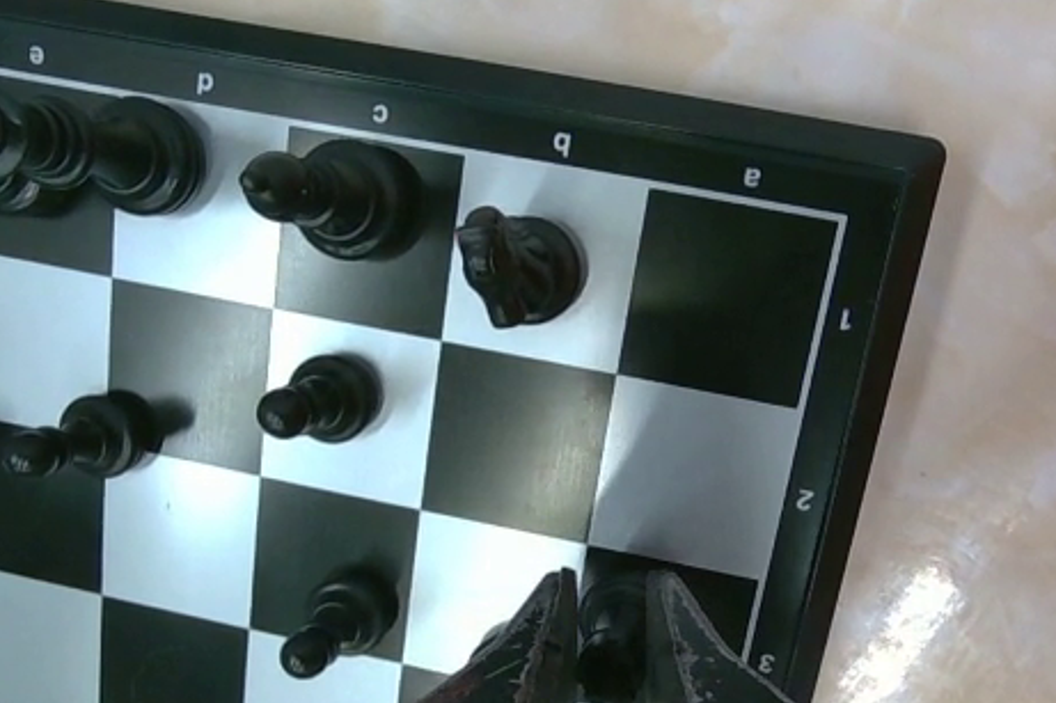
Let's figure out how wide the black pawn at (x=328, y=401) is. Somewhere near 1.4cm.
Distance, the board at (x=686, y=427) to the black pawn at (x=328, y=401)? roughly 6.1cm
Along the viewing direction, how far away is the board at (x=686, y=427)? Approximately 15.7cm.
